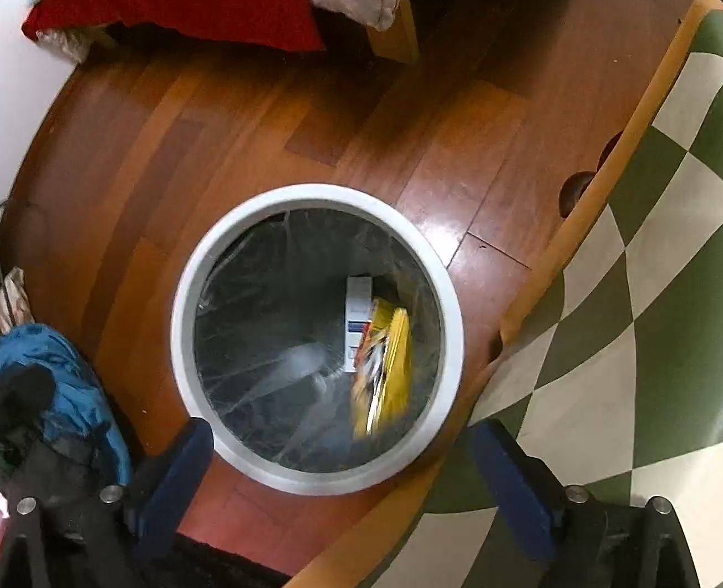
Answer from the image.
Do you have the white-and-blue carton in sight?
yes
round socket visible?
no
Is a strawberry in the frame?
no
